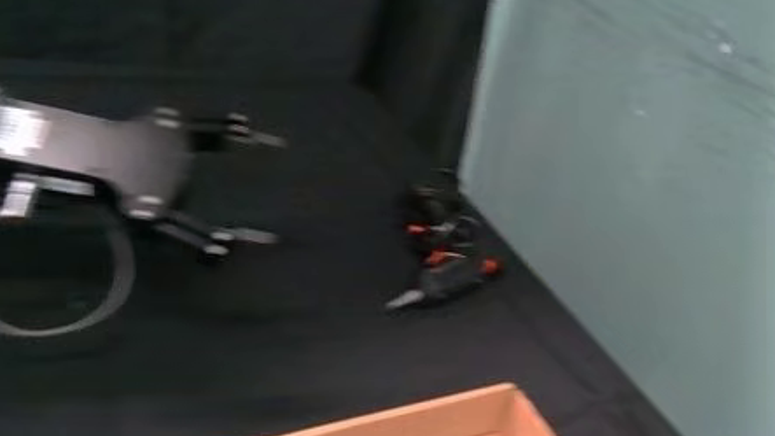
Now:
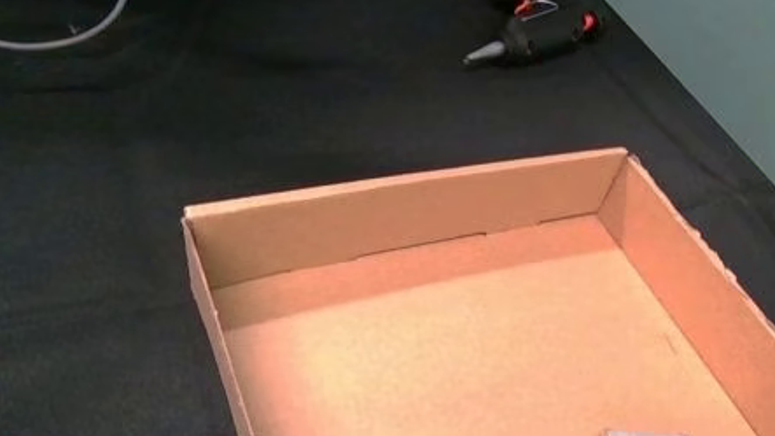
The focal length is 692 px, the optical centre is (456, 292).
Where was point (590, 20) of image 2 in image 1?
[492, 264]
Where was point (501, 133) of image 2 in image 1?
[418, 367]
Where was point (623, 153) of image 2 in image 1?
[512, 387]
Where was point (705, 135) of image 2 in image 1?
[586, 354]
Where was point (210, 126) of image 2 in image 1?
[183, 380]
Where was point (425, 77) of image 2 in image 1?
[357, 322]
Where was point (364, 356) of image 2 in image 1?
out of view
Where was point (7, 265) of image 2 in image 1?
out of view
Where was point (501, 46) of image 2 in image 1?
[418, 293]
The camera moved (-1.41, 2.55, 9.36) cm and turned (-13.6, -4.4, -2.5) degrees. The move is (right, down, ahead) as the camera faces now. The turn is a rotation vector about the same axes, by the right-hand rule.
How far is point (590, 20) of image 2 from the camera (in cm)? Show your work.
Match in image 1: (492, 264)
Lens distortion: small
Without the rotation = (492, 264) rotated by (13.6, 4.4, 2.5) degrees = (553, 97)
Shift in y = 97 − 20 = 77 px
Pixels from centre = 97 − 292 = -195 px
Depth = (focal length × move down − pixels from centre × move ahead) / shift = (692 × 2.55 − (-195) × 9.36) / 77 = (1764.6 − (-1825.2)) / 77 = 3589.8 / 77 = 46.6 cm
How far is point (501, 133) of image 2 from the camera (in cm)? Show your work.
Match in image 1: (418, 367)
Lens distortion: small
Without the rotation = (418, 367) rotated by (13.6, 4.4, 2.5) degrees = (472, 201)
Shift in y = 201 − 133 = 68 px
Pixels from centre = 201 − 292 = -91 px
Depth = (focal length × move down − pixels from centre × move ahead) / shift = (692 × 2.55 − (-91) × 9.36) / 68 = (1764.6 − (-851.76)) / 68 = 2616.36 / 68 = 38.5 cm
